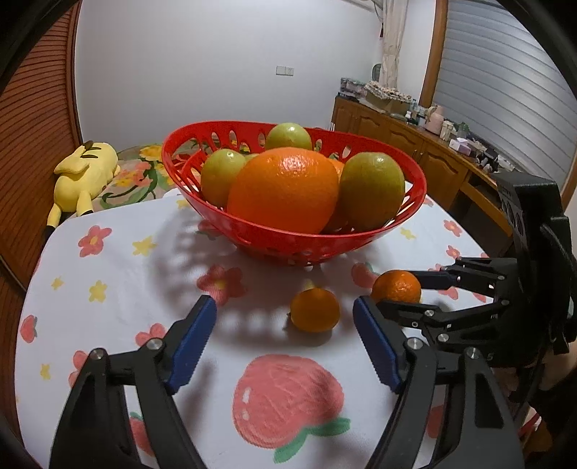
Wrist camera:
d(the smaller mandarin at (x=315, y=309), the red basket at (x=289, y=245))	54 mm
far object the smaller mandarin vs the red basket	the smaller mandarin
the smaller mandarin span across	39 mm
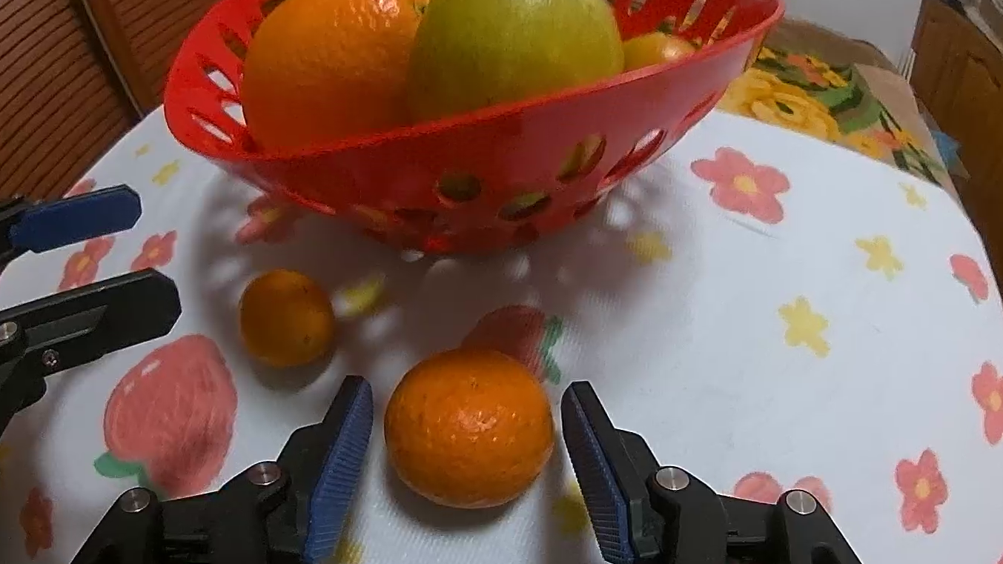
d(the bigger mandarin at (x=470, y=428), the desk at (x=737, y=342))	107 mm
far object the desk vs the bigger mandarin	the desk
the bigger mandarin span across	44 mm
